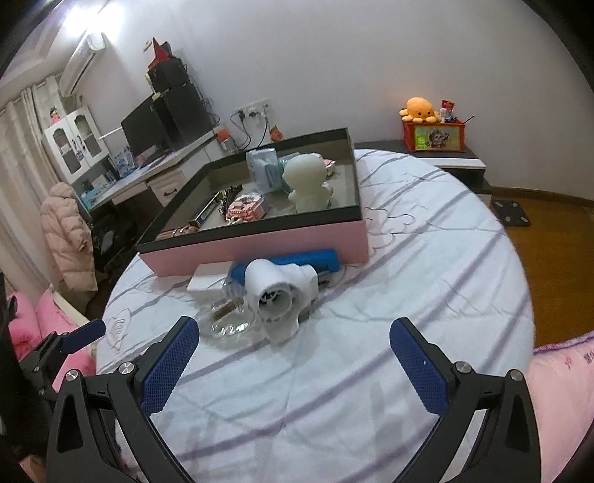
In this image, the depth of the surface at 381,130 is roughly 111.8 cm.
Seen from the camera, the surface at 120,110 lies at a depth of 128.3 cm.
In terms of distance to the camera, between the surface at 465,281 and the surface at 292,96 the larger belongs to the surface at 292,96.
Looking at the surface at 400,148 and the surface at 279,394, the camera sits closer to the surface at 279,394.
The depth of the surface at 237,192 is 37.9 cm.
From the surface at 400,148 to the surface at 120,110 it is 222.5 cm.
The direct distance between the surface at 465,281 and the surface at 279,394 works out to 16.8 cm.
